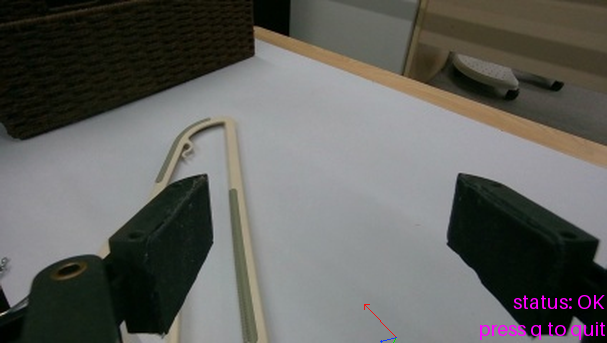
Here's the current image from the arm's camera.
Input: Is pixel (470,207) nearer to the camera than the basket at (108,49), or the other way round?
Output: pixel (470,207)
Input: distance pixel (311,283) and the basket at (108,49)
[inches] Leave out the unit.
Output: 14.8
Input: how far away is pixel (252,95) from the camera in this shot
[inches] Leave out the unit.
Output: 18.4
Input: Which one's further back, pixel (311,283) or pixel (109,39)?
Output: pixel (109,39)
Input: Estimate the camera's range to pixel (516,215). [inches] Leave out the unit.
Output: 2.9
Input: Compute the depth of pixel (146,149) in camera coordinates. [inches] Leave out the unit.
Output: 14.5
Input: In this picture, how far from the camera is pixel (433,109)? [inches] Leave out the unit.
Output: 17.5
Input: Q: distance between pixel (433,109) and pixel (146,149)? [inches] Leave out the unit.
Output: 15.2
